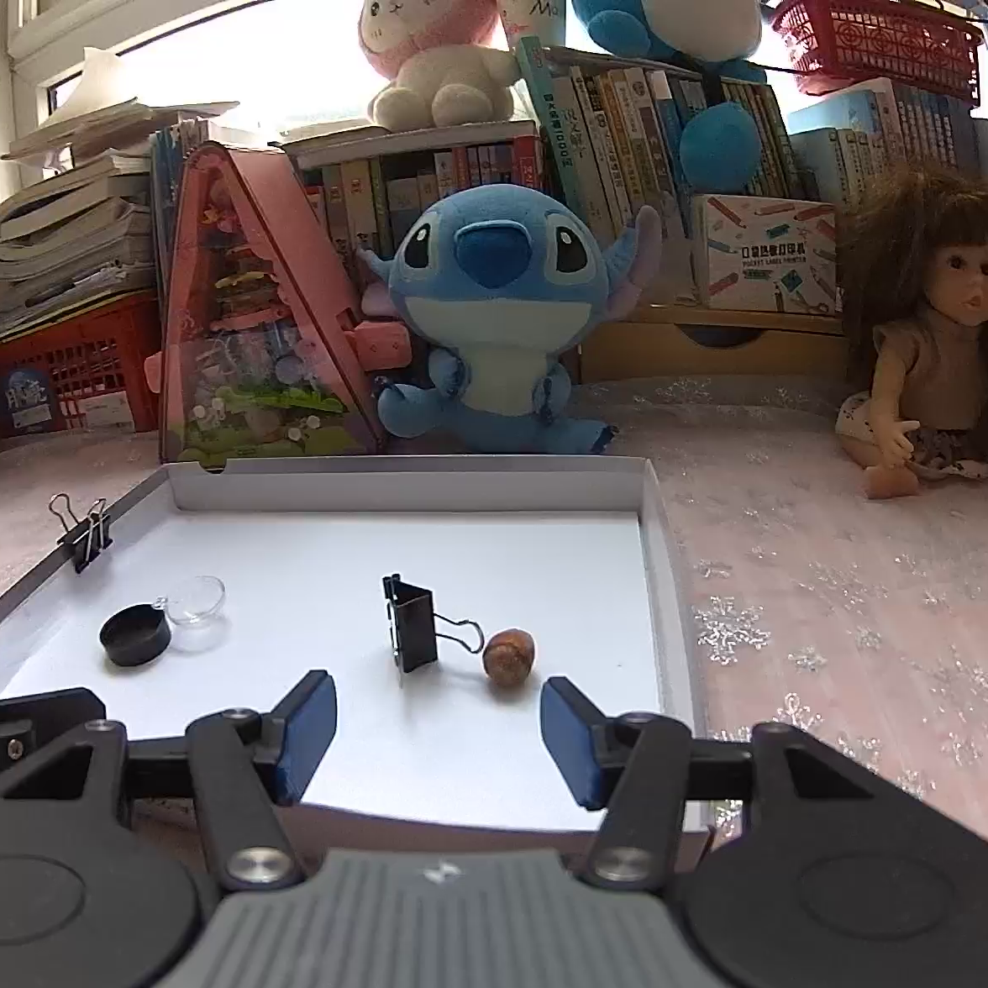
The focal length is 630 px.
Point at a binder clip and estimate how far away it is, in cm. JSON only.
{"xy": [412, 622], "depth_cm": 23.6}
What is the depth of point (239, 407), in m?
0.450
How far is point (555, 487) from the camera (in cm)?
33.8
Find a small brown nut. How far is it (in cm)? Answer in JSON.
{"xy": [507, 658], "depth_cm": 22.6}
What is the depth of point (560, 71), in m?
0.432
